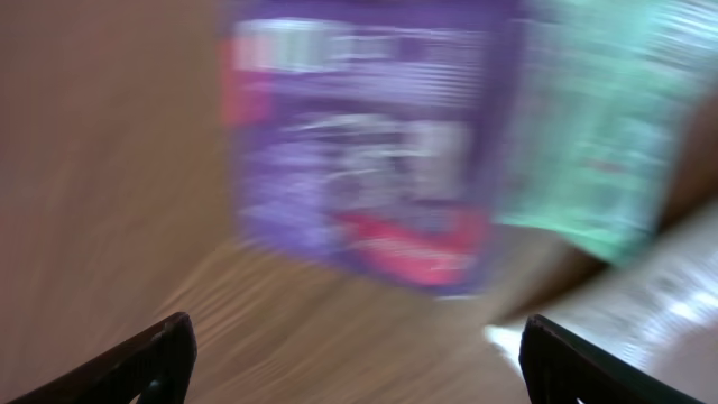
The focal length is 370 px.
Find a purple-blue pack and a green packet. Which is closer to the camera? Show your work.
Purple-blue pack: pixel (370, 83), depth ≈ 19.4 cm
Green packet: pixel (614, 91), depth ≈ 16.9 cm
Compare the depths: 16.9 < 19.4
Closer: green packet
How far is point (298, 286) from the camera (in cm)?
25.5
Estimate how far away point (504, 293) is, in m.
0.221
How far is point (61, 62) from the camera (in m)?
0.234
